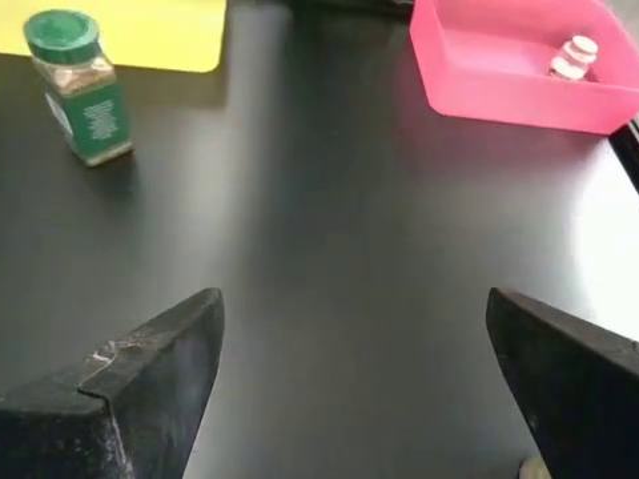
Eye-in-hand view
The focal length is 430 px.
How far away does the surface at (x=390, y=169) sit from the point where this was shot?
16.3 inches
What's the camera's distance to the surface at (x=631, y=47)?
19.5 inches
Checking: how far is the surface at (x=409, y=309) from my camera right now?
13.2 inches
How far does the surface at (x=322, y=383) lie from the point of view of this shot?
11.5 inches
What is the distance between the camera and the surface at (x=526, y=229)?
15.8 inches
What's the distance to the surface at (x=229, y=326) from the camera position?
12.0 inches
